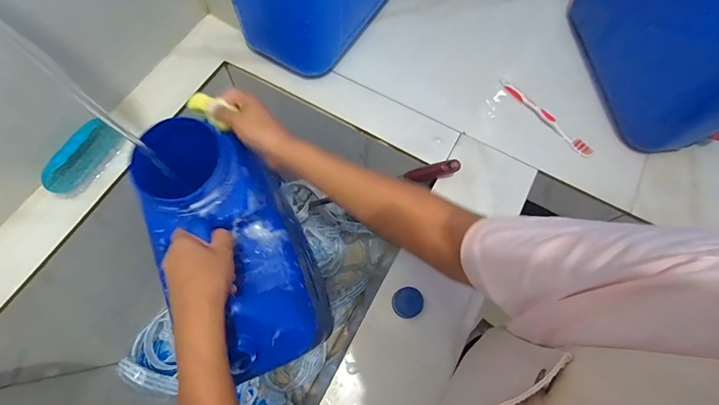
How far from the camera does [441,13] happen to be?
2.259 ft

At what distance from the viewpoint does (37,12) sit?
402mm

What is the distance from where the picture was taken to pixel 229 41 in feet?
2.037

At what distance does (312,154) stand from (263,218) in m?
0.116

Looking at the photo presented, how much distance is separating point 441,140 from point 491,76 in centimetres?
20.5

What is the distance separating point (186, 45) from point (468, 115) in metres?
0.510

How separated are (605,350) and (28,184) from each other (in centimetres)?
68.0

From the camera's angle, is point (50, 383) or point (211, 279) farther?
point (50, 383)

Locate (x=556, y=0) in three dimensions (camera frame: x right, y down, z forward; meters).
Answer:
(0.351, -0.361, 0.643)

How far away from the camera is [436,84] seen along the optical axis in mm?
725

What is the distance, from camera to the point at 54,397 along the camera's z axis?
53.5cm

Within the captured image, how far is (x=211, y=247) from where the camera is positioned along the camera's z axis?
372mm

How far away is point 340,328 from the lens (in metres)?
0.835

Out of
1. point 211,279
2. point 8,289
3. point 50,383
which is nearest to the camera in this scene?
point 211,279

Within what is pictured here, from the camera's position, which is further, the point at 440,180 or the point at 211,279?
the point at 440,180

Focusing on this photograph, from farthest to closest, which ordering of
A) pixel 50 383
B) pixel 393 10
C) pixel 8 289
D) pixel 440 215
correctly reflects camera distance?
pixel 393 10
pixel 50 383
pixel 8 289
pixel 440 215

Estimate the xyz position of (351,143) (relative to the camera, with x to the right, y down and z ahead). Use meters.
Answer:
(-0.014, -0.103, 0.627)

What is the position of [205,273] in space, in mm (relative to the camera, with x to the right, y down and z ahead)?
(-149, 68, 349)

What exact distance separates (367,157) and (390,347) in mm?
315

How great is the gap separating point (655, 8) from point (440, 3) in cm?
33.4

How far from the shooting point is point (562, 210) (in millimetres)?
617

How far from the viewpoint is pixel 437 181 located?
0.545 m

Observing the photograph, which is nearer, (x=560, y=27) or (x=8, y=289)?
(x=8, y=289)
